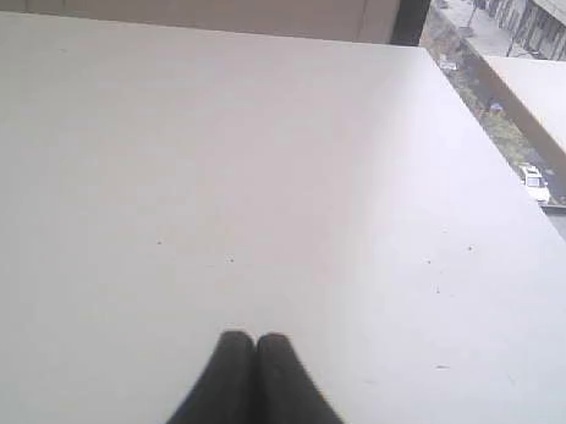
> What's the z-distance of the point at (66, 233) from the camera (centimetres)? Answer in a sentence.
The point at (66, 233) appears at a camera distance of 37.3 centimetres.
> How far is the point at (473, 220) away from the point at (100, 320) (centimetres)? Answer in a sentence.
As the crow flies, the point at (473, 220) to the point at (100, 320) is 27.4 centimetres.
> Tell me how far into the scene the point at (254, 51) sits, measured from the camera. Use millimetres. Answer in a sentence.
In camera coordinates, the point at (254, 51) has a depth of 665 millimetres.
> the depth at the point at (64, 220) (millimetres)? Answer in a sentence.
Looking through the camera, the point at (64, 220) is about 384 millimetres away.
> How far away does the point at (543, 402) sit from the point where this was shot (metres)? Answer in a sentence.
The point at (543, 402) appears at a camera distance of 0.318 metres.
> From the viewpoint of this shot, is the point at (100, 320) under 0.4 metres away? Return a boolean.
True
